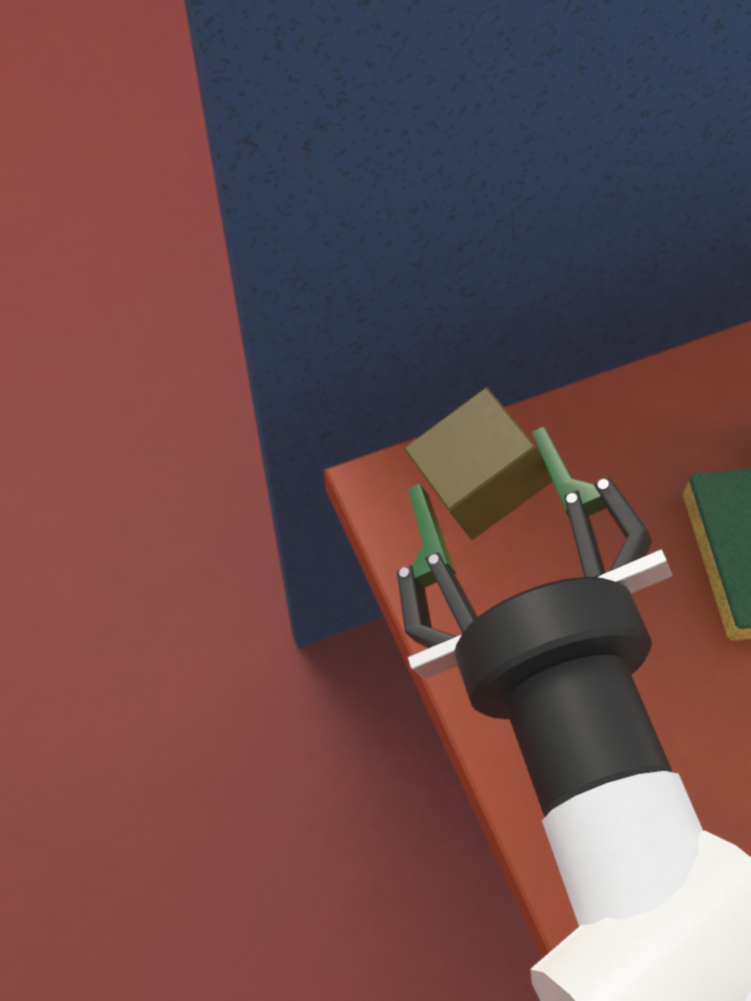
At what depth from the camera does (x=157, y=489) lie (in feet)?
4.718

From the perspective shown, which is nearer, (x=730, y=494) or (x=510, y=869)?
(x=510, y=869)

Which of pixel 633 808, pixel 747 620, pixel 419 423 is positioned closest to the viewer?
pixel 633 808

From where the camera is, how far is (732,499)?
2.297 ft

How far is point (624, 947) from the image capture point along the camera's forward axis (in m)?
0.373

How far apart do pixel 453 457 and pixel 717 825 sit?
0.284 metres

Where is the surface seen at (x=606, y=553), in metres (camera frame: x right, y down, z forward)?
(0.151, 0.035, 0.708)

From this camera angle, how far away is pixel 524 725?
437 mm

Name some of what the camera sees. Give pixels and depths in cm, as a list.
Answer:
- block (479, 463): 49.6 cm

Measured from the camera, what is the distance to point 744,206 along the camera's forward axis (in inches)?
36.47

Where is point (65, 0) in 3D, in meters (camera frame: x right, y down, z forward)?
(-0.564, -0.908, 1.967)

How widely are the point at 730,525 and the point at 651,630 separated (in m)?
0.085

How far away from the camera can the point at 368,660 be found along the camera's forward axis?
1.314m

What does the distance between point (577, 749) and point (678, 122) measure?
0.558 m

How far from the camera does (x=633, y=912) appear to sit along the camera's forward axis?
0.385m

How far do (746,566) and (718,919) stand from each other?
1.115 feet

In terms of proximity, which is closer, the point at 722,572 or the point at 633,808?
the point at 633,808

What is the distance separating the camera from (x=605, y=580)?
1.465 feet
